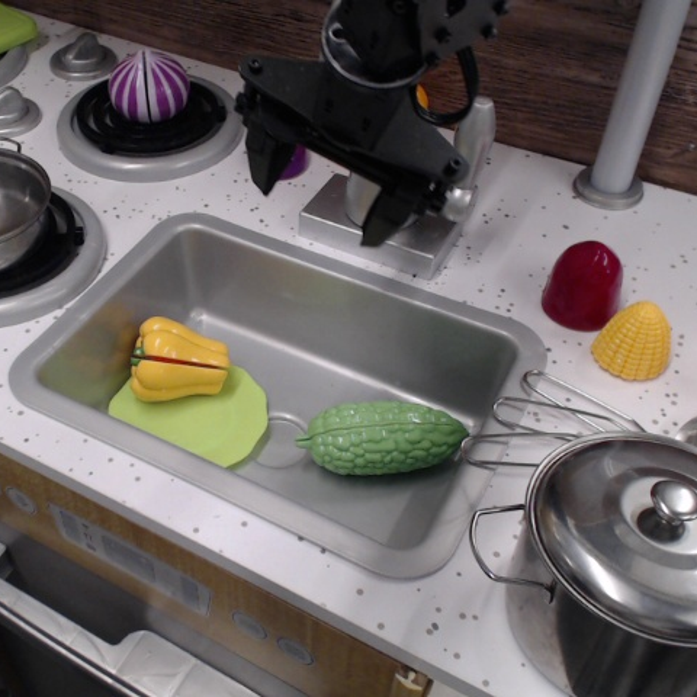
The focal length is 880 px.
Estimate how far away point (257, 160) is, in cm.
39.3
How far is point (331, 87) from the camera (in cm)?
33.2
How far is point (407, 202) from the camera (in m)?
0.366
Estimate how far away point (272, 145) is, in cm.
37.8
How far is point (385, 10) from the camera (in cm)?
28.3
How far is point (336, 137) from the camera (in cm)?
35.4
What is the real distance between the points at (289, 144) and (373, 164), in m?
0.053
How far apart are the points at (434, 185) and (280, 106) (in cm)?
7.2
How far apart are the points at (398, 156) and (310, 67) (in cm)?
5.3
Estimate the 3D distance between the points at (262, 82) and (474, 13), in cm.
10.0
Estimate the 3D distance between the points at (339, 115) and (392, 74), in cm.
3.6
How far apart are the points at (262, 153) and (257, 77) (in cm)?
3.6
